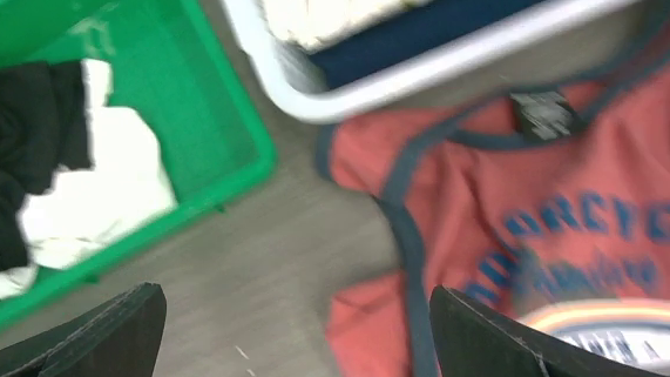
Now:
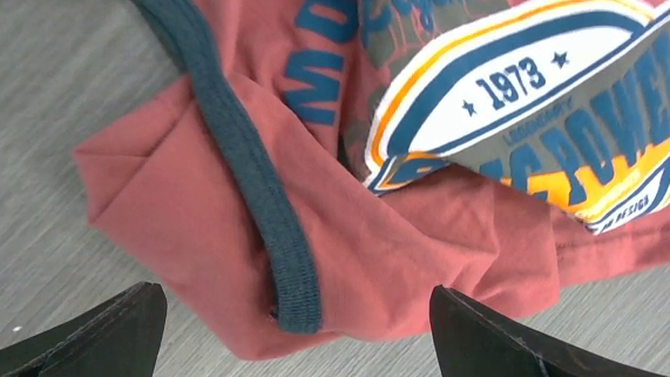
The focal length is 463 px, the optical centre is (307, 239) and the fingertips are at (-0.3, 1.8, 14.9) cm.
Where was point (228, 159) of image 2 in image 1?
[410, 330]
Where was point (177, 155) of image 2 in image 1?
[385, 319]
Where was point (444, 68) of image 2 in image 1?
[553, 324]
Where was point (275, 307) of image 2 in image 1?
out of view
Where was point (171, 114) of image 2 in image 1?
[388, 293]
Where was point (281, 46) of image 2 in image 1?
[463, 275]
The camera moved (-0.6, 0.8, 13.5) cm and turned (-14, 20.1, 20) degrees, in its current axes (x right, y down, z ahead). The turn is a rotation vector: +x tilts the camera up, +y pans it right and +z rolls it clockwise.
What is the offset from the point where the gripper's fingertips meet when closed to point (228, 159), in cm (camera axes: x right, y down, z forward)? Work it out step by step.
Match in image 1: (410, 330)
Lens distortion: small
Corrected for the turn = (410, 330) rotated by (14, -20.1, -20) degrees = (252, 205)
Parallax in y = 205 - 159 = 46 px
Pixels from centre = 205 - 239 = -34 px
Depth = (focal length * move down - pixels from centre * move ahead) / parallax = (463 * 0.8 - (-34) * 13.5) / 46 = (370.4 - (-459)) / 46 = 829.4 / 46 = 18.0 cm
Right of the camera = (x - centre x) * depth / focal length = (228 - 307) * 18.0 / 463 = -3.1 cm
Down from the camera = (y - centre y) * depth / focal length = (159 - 239) * 18.0 / 463 = -3.1 cm
From the fingertips = (right, down, depth) - fingertips = (-3.1, -3.1, 18.0) - (-0.3, 1.8, 14.9) = (-2.8, -4.9, 3.1) cm
Between the fingers? no
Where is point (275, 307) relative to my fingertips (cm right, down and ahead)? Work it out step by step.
Match in image 1: out of view, so can't triangulate
Estimated depth: about 19.8 cm
Right of the camera = (x - centre x) * depth / focal length = (275 - 307) * 19.8 / 463 = -1.4 cm
Down from the camera = (y - centre y) * depth / focal length = (307 - 239) * 19.8 / 463 = 2.9 cm
From the fingertips = (right, down, depth) - fingertips = (-1.4, 2.9, 19.8) - (-0.3, 1.8, 14.9) = (-1.1, 1.1, 4.9) cm
Between the fingers? no
